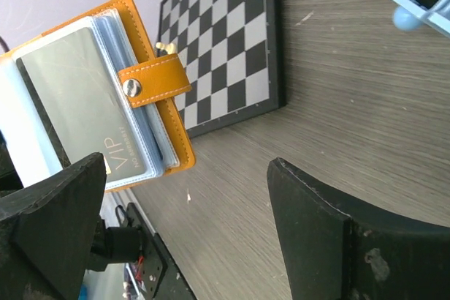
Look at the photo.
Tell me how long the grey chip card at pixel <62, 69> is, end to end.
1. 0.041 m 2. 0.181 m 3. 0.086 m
3
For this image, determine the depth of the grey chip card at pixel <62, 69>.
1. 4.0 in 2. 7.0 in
2
